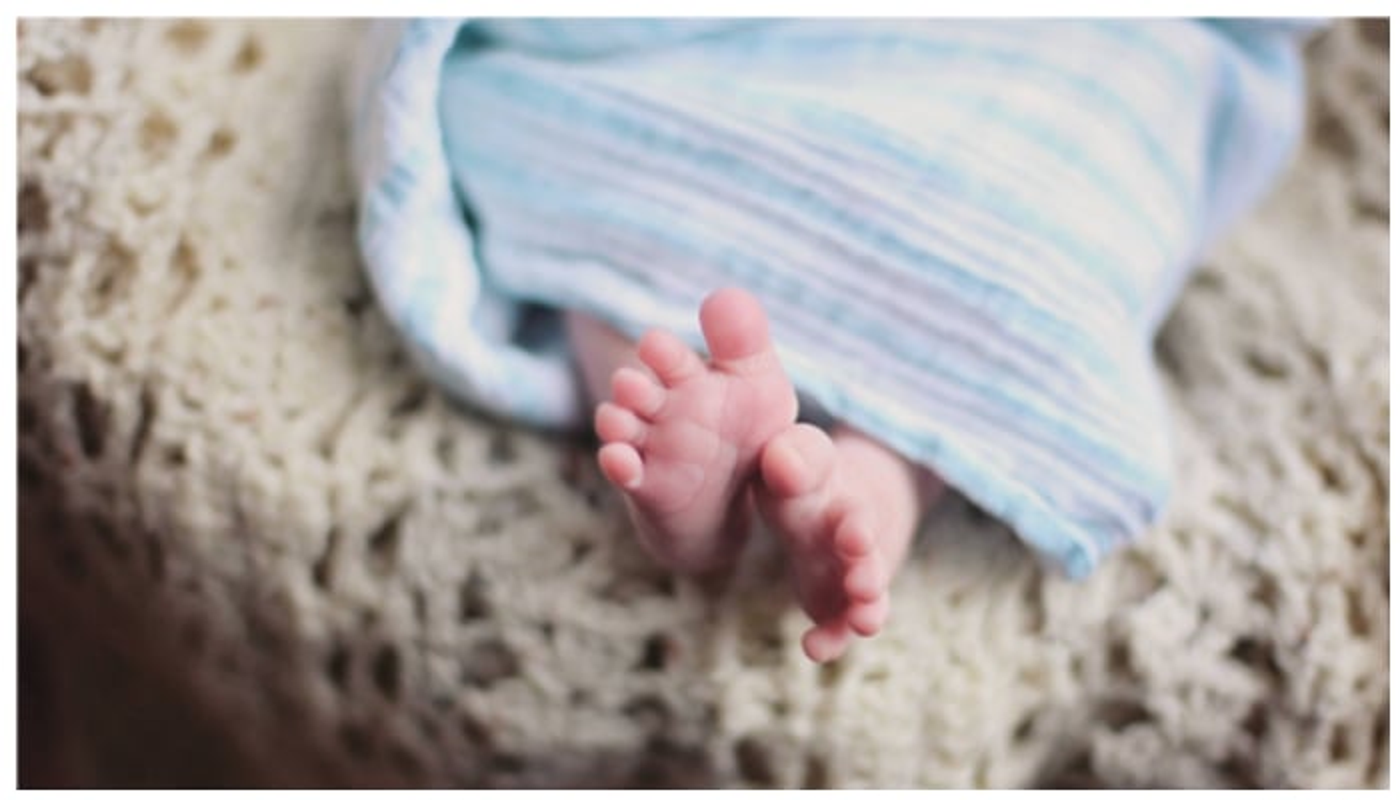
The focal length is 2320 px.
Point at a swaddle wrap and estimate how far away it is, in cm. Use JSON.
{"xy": [839, 221], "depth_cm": 62.4}
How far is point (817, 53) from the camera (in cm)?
66.6
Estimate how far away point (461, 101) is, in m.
0.65
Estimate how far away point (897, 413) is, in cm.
61.1
